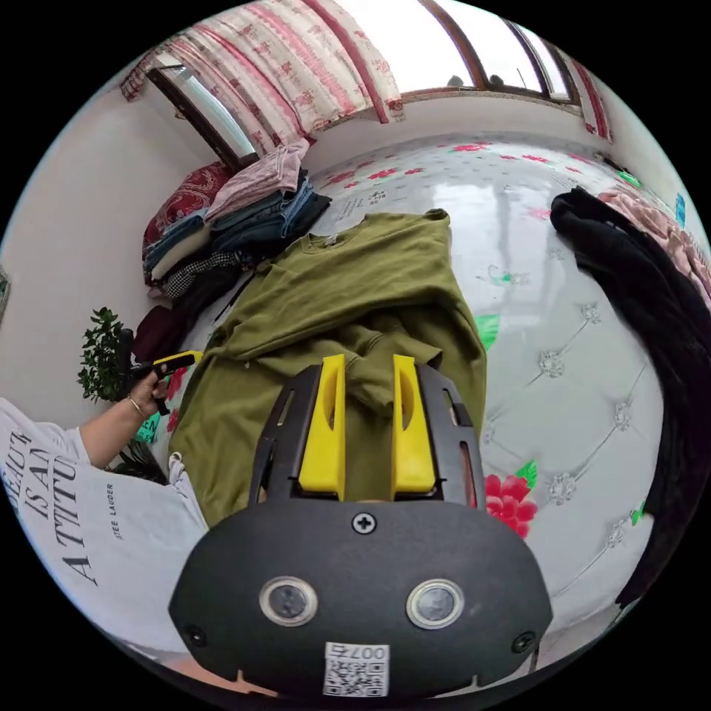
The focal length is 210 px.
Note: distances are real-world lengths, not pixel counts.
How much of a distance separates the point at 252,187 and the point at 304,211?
0.928ft

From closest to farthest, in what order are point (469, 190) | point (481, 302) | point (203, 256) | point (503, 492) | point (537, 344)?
1. point (503, 492)
2. point (537, 344)
3. point (481, 302)
4. point (469, 190)
5. point (203, 256)

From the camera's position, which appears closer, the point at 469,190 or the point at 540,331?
the point at 540,331

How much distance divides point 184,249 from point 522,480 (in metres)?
1.399

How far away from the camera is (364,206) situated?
0.786 m

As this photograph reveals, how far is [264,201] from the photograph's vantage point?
64.6 centimetres

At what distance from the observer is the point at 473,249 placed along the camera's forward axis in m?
0.411

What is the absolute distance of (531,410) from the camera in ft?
0.746

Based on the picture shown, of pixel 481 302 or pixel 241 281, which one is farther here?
pixel 241 281

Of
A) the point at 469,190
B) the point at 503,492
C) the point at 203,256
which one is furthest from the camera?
the point at 203,256

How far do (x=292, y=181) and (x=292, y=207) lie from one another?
5.23 inches

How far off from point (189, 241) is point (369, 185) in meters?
1.015

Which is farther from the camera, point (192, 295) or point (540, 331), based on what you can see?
point (192, 295)

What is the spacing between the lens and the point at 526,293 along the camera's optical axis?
30.6cm

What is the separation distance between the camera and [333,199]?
102.3 centimetres

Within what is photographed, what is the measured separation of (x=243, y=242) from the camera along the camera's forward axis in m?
0.798

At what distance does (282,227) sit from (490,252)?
2.522 feet

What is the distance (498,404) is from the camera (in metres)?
0.254

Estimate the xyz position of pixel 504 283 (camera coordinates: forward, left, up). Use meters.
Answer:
(0.336, -0.298, 0.158)

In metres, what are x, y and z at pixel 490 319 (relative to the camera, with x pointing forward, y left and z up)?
(0.317, -0.237, 0.075)

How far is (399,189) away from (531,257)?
2.391 feet

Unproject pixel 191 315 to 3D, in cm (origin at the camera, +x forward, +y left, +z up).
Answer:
(97.3, 96.0, 27.4)

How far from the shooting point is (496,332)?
0.302 m
